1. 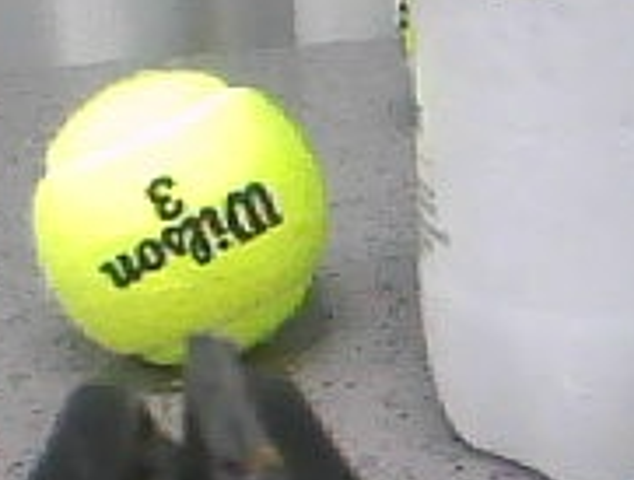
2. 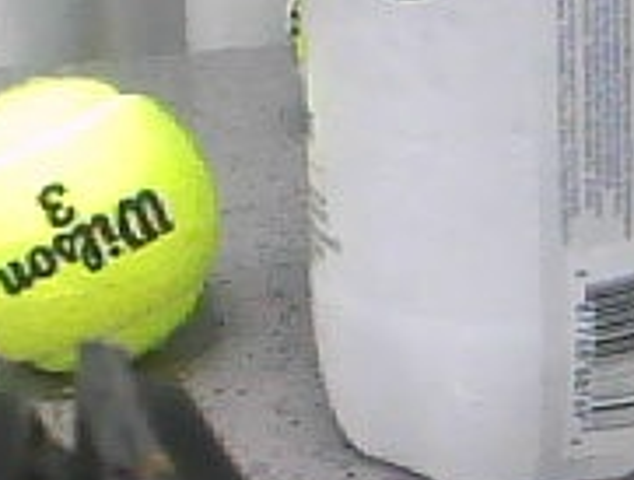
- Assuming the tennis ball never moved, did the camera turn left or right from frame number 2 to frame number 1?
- left
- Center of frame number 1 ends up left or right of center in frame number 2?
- left
